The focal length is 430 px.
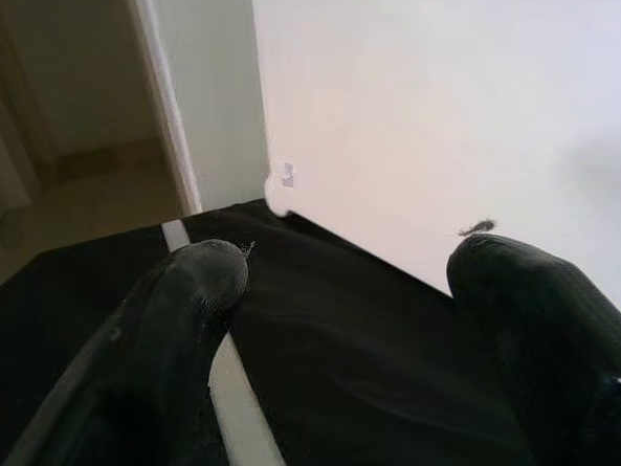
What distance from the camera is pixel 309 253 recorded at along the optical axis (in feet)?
1.48

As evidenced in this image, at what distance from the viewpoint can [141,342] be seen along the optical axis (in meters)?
0.06

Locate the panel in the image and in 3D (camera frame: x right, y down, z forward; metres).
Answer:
(446, 114), at (0.091, -0.079, 0.284)

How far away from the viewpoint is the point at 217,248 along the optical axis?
0.297 ft

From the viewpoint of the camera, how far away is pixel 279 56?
16.51 inches

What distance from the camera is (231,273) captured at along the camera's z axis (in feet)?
0.29

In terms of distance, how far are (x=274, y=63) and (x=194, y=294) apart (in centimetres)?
40.2

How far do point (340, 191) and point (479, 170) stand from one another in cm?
15.5

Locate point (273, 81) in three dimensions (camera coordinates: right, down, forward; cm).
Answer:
(-3.8, -15.8, 44.4)

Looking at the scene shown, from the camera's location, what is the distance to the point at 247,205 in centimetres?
57.9

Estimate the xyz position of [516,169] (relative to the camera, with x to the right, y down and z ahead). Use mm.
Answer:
(125, -39, 257)

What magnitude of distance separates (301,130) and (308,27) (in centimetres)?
9.7

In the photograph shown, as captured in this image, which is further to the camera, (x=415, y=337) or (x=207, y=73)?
(x=207, y=73)

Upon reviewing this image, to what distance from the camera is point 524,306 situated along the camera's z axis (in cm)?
7.2

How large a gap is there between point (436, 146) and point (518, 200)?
0.224 ft

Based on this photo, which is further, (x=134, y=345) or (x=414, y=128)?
(x=414, y=128)

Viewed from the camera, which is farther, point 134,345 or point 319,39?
point 319,39

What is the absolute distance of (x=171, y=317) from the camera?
6.7 centimetres
